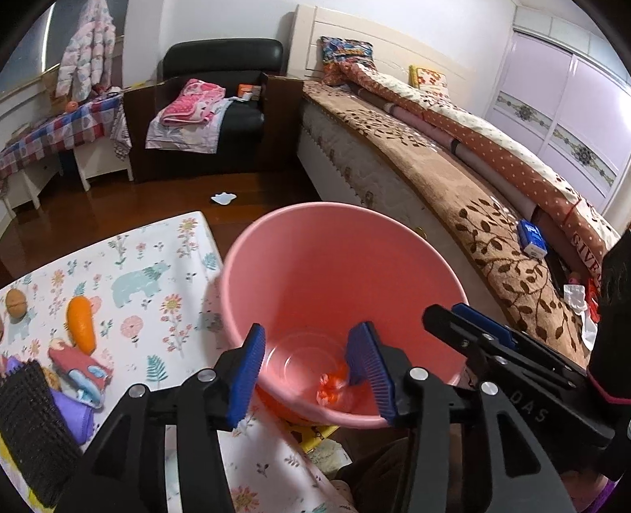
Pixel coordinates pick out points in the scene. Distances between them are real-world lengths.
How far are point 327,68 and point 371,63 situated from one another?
30.9 cm

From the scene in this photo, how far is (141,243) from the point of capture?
21.4 centimetres

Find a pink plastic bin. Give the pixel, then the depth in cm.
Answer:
(309, 252), 28.4 cm

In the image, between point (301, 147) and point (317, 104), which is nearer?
point (317, 104)

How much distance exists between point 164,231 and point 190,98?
111.2 centimetres

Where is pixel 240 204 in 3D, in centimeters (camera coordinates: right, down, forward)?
(-33.8, -23.6, 106.4)

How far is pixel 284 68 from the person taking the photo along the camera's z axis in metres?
1.299

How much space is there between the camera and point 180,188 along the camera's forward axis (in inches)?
42.81

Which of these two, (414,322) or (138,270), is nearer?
(138,270)

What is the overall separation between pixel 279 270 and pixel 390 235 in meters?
0.130

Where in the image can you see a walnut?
(16,302)

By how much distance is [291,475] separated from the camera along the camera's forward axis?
4.32 inches

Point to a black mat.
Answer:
(29, 428)

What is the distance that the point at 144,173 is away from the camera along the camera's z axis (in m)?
1.039

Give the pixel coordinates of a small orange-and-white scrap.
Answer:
[331, 390]

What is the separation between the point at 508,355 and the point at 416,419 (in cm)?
6.4

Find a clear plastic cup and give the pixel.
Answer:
(305, 356)

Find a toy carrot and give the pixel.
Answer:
[82, 324]

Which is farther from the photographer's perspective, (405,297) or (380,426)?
(405,297)

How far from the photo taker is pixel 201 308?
0.605 feet

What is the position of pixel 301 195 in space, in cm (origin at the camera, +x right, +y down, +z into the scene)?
(-6.8, -29.8, 117.8)

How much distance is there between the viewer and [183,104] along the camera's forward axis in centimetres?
87.0

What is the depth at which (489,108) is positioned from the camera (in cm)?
190.5
